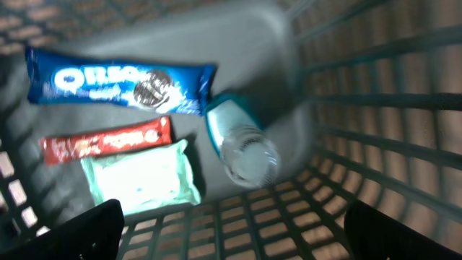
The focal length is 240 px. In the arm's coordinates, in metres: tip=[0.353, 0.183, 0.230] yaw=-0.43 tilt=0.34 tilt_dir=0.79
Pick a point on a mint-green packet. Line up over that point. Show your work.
Mint-green packet: pixel (143, 178)
Where the gripper would land: (212, 134)
Offset right in the image ≈ -0.082 m
Offset up in the image ≈ -0.049 m
Image right, in the arm's axes = (cos(yaw), sin(yaw)) = (cos(-0.43), sin(-0.43)) = (0.909, -0.417)
Image up, in the arm's axes = (-sin(yaw), cos(yaw)) = (0.417, 0.909)
Move = offset right × image right + offset up × image up = -0.082 × (0.909, -0.417) + (-0.049) × (0.417, 0.909) = (-0.095, -0.010) m
Target = tip + move = (0.353, 0.183) + (-0.095, -0.010) = (0.258, 0.173) m
Distance to move = √((-0.095)² + (-0.010)²) = 0.096 m
Lined up before moving (within 0.02 m)? 0.096 ≥ 0.02, so no
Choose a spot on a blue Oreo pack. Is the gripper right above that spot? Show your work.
Blue Oreo pack: pixel (164, 89)
Where the gripper would land: (212, 134)
Offset right in the image ≈ -0.055 m
Offset up in the image ≈ 0.055 m
Image right, in the arm's axes = (cos(yaw), sin(yaw)) = (cos(-0.43), sin(-0.43)) = (0.909, -0.417)
Image up, in the arm's axes = (-sin(yaw), cos(yaw)) = (0.417, 0.909)
Move = offset right × image right + offset up × image up = -0.055 × (0.909, -0.417) + 0.055 × (0.417, 0.909) = (-0.027, 0.073) m
Target = tip + move = (0.353, 0.183) + (-0.027, 0.073) = (0.326, 0.256) m
Distance to move = √((-0.027)² + 0.073²) = 0.078 m
Lined up (within 0.02 m)? 0.078 ≥ 0.02, so no
